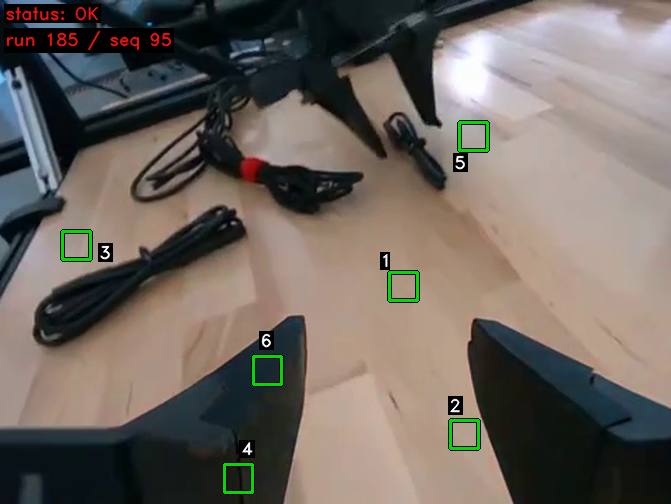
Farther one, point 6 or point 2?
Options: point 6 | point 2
point 2
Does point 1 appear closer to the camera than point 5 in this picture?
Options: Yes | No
Yes
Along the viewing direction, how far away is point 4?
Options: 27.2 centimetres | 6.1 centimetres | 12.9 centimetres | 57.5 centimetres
6.1 centimetres
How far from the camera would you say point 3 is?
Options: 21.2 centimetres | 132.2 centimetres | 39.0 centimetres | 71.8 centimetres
39.0 centimetres
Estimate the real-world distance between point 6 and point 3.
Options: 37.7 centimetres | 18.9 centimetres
37.7 centimetres
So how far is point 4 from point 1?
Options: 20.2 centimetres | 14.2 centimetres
20.2 centimetres
